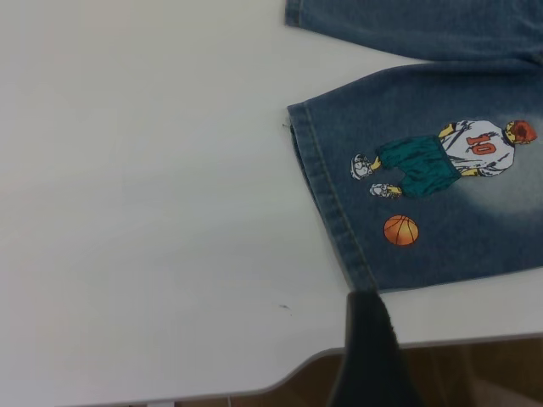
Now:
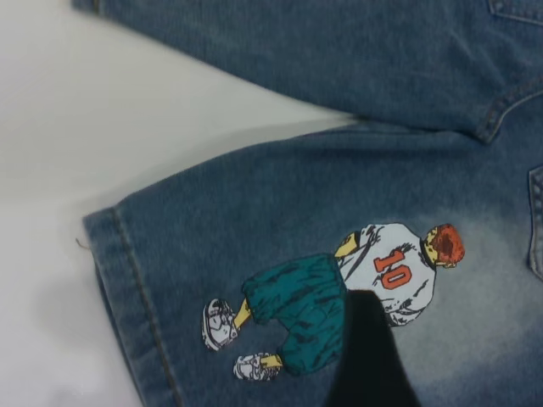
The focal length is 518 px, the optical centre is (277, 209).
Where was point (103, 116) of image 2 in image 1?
[305, 80]
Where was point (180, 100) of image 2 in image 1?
[339, 72]
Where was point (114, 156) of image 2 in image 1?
[310, 95]
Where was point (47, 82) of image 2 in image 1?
[283, 68]
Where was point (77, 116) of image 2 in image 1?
[295, 80]
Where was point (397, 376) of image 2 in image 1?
on the gripper
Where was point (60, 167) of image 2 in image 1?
[287, 100]
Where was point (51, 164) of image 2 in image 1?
[284, 99]
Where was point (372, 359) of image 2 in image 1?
on the gripper
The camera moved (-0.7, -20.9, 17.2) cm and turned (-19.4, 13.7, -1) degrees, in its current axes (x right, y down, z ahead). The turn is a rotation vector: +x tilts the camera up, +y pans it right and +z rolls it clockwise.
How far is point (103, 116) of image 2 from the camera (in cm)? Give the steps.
Same point in image 1: (305, 80)
Lens distortion: small
Without the rotation = (305, 80) rotated by (19.4, -13.7, 1) degrees = (177, -138)
Disparity in y = -138 - 116 = -254 px
Pixels from centre = -138 - 209 = -347 px
Depth = (focal length * move down - pixels from centre * move ahead) / disparity = (518 * (-20.9) - (-347) * 17.2) / (-254) = (-10826.2 - (-5968.4)) / (-254) = -4857.8 / (-254) = 19.1 cm
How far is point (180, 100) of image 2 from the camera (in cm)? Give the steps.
Same point in image 1: (339, 72)
Lens distortion: small
Without the rotation = (339, 72) rotated by (19.4, -13.7, 1) degrees = (218, -144)
Disparity in y = -144 - 100 = -244 px
Pixels from centre = -144 - 209 = -353 px
Depth = (focal length * move down - pixels from centre * move ahead) / disparity = (518 * (-20.9) - (-353) * 17.2) / (-244) = (-10826.2 - (-6071.6)) / (-244) = -4754.6 / (-244) = 19.5 cm
